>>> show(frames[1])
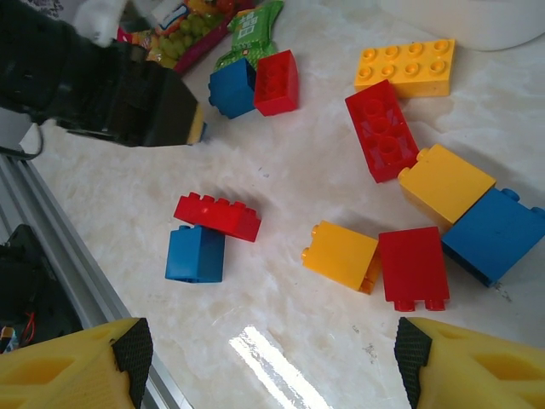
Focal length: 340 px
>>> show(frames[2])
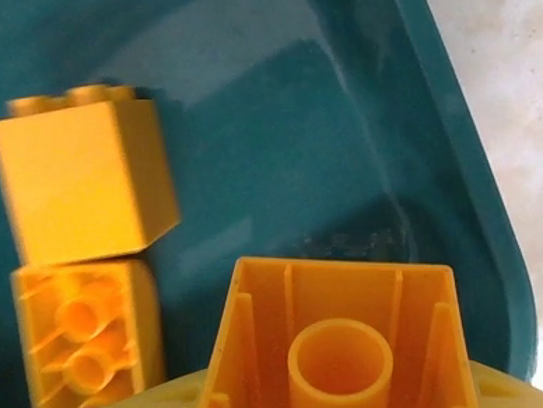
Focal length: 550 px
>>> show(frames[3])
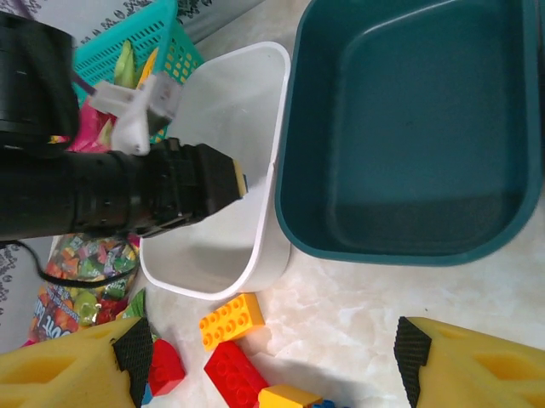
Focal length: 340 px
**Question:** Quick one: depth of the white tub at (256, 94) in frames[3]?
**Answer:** I'd estimate 38.6 cm.

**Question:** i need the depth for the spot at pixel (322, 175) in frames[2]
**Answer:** The camera is 16.7 cm from the spot at pixel (322, 175) in frames[2].

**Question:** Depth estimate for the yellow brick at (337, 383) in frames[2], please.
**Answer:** I'd say 8.5 cm.

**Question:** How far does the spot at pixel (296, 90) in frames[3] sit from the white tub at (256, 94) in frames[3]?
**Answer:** Approximately 11.6 cm.

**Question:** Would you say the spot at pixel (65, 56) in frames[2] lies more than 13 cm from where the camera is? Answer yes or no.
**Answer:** yes

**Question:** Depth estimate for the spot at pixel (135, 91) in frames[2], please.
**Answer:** It's roughly 16.9 cm from the lens.

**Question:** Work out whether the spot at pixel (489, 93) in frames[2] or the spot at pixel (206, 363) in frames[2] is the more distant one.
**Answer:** I'd go with the spot at pixel (206, 363) in frames[2].

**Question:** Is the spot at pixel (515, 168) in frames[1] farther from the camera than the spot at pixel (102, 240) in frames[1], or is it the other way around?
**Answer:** The spot at pixel (102, 240) in frames[1] is more distant.

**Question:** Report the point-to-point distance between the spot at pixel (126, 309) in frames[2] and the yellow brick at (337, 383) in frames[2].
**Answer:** 9.0 cm or so.

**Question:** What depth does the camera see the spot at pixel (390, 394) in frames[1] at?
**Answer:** I'd say 19.3 cm.

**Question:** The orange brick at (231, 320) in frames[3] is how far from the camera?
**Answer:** Maybe 31.4 cm.

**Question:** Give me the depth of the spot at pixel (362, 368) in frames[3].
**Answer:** Its depth is about 25.2 cm.

